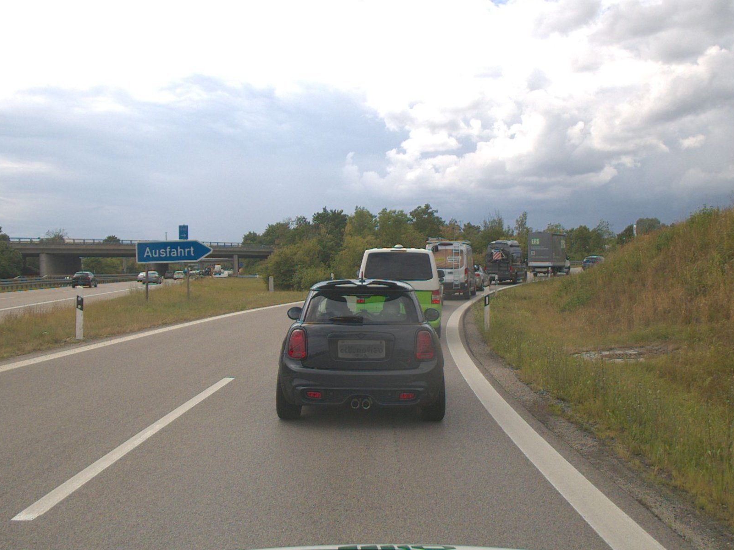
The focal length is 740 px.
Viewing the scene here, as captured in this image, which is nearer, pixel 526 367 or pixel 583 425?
pixel 583 425

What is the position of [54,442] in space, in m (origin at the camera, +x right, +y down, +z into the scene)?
(-2.79, 1.43, 6.58)

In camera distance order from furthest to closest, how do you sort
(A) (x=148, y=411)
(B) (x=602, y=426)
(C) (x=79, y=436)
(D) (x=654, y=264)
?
(D) (x=654, y=264) → (A) (x=148, y=411) → (B) (x=602, y=426) → (C) (x=79, y=436)

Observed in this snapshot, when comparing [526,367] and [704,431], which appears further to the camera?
[526,367]

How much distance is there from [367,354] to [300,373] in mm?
686

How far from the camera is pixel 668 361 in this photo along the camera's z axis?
11.8 m

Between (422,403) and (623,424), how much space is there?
215cm

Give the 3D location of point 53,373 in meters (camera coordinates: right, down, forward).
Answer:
(-4.52, 1.36, 10.65)

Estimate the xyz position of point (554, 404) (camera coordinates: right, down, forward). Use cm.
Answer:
(228, 149, 903)

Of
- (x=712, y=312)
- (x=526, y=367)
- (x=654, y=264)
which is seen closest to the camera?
(x=526, y=367)

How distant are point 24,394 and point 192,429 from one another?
3156 mm

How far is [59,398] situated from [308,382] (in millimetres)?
3599

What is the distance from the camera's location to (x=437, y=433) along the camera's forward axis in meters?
7.09

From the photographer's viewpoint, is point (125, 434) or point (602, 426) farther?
point (602, 426)

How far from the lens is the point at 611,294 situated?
23.1m

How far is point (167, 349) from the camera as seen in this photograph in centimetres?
1402

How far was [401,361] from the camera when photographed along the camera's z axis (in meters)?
7.26

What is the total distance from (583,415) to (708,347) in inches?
220

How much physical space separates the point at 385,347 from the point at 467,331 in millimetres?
11776

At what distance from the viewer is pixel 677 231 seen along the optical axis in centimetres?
2501

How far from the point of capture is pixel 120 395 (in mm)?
9059

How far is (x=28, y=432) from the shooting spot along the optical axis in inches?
274

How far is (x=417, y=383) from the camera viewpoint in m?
7.20
